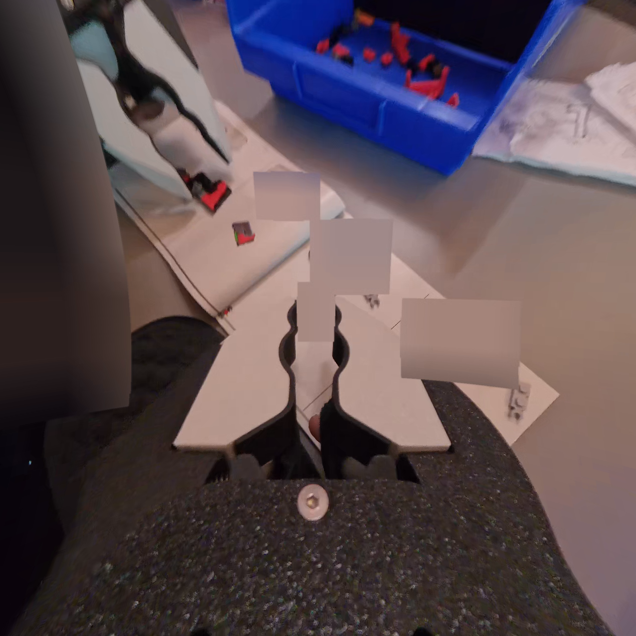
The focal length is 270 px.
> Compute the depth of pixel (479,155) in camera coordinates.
about 0.210 m
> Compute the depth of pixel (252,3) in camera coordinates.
about 0.202 m
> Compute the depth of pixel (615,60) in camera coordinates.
about 0.229 m
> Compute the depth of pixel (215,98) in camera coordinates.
about 0.261 m
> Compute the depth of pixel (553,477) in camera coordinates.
about 0.145 m
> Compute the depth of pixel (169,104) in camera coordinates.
about 0.263 m
